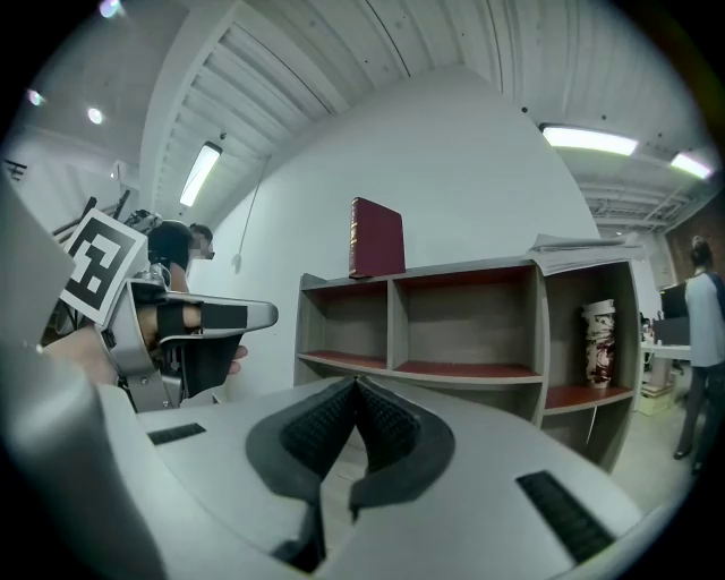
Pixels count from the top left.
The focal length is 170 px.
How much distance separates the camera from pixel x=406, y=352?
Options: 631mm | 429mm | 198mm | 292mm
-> 429mm
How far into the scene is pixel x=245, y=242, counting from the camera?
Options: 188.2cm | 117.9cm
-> 117.9cm
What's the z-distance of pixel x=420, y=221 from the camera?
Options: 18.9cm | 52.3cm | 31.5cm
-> 52.3cm
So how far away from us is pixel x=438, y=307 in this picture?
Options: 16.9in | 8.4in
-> 16.9in
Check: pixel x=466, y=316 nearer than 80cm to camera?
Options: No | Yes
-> Yes
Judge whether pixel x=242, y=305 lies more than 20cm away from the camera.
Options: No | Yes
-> No
